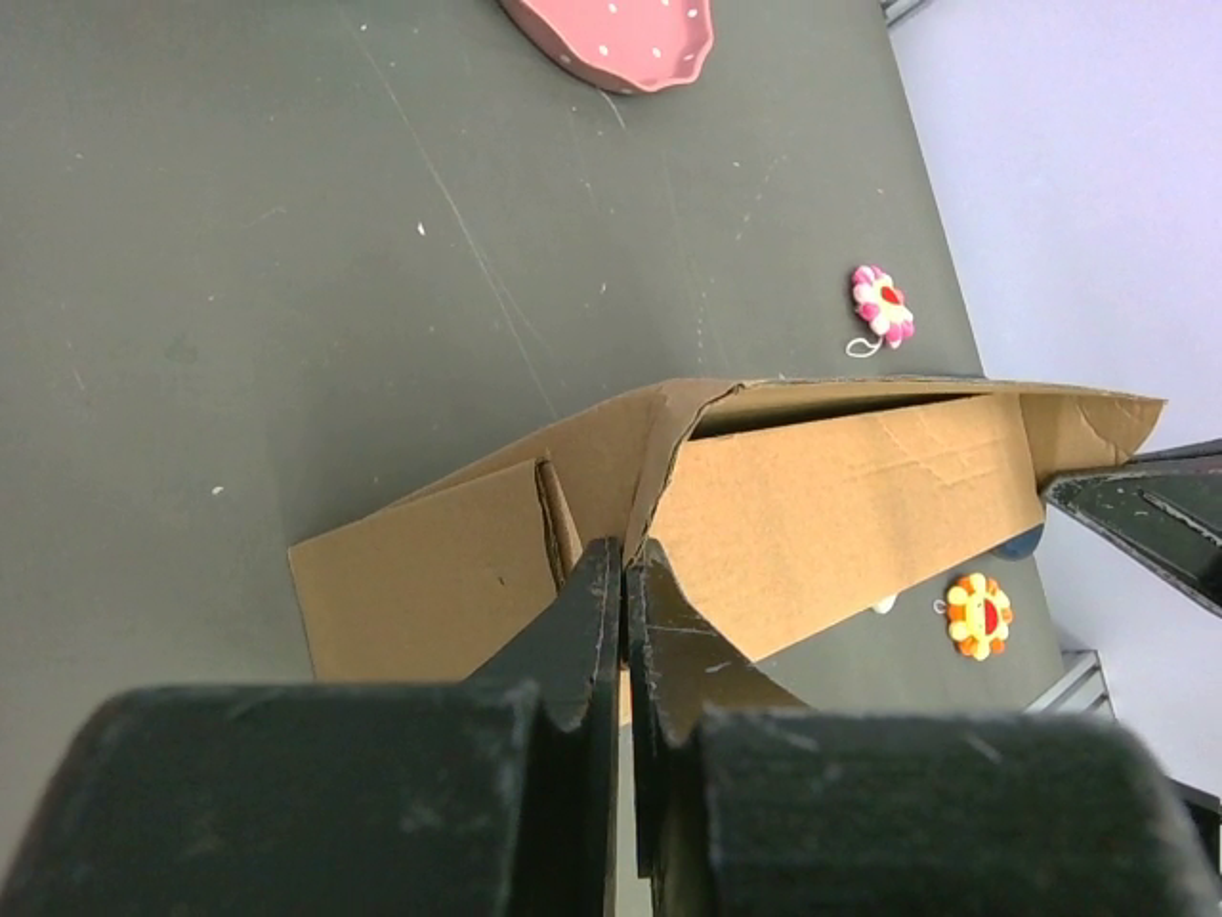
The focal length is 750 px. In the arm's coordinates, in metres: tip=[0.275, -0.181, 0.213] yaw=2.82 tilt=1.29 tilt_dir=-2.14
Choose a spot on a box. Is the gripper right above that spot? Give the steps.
Box: pixel (799, 501)
Going straight down, the gripper lands at: (492, 589)
Error right in the picture ~ 0.070 m
Error up in the picture ~ 0.025 m
Picture right, in the arm's axes = (cos(yaw), sin(yaw)) = (cos(2.82), sin(2.82)) = (-0.949, 0.316)
Picture up, in the arm's axes = (-sin(yaw), cos(yaw)) = (-0.316, -0.949)
Move = error right * picture right + error up * picture up = 0.070 * (-0.949, 0.316) + 0.025 * (-0.316, -0.949) = (-0.074, -0.002) m
New position = tip + move = (0.275, -0.181) + (-0.074, -0.002) = (0.201, -0.183) m
Distance to move = sqrt((-0.074)**2 + (-0.002)**2) = 0.074 m
Lined up (within 0.02 m)? 0.074 >= 0.02, so no
